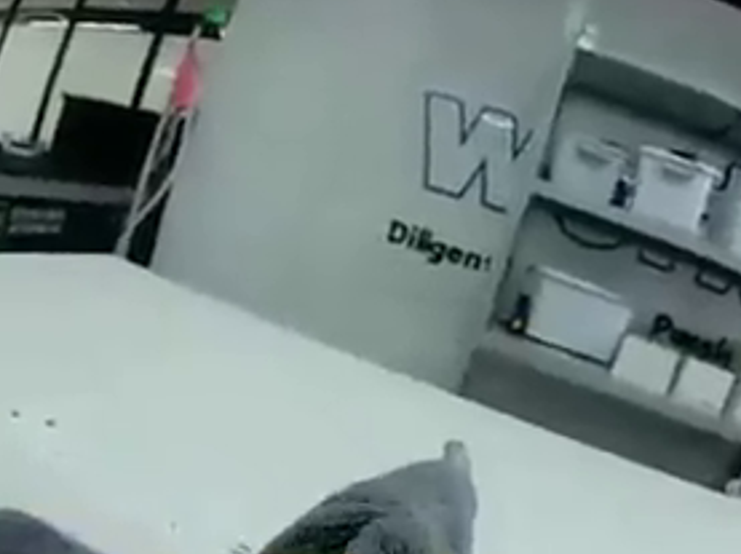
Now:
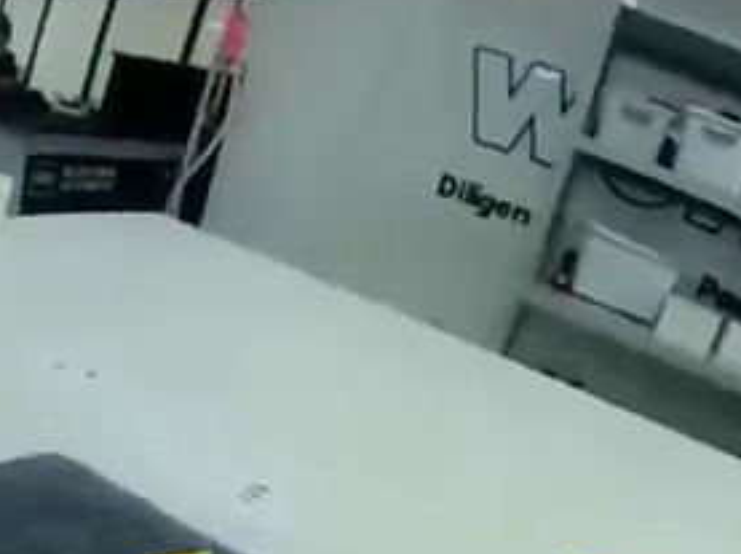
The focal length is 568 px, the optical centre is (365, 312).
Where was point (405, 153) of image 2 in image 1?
[357, 200]
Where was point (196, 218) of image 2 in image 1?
[146, 262]
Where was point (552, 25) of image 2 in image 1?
[505, 69]
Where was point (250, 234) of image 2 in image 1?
[201, 279]
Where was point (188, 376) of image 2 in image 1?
[151, 424]
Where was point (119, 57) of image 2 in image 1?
[69, 99]
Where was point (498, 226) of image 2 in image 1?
[450, 271]
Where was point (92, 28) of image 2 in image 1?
[43, 68]
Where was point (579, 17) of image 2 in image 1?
[532, 60]
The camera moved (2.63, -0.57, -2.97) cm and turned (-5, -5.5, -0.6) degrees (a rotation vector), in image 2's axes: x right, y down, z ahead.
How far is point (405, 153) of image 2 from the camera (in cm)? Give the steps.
Same point in image 1: (357, 200)
Lens distortion: small
Corrected for the turn = (357, 200) rotated by (5, 5.5, 0.6) degrees = (414, 147)
Disparity in x = 414 - 405 = 9 px, too small to triangulate
Estimated depth ~ 270.8 cm
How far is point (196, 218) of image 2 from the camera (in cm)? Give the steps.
Same point in image 1: (146, 262)
Lens distortion: too large to triangulate
Estimated depth ~ 304.5 cm
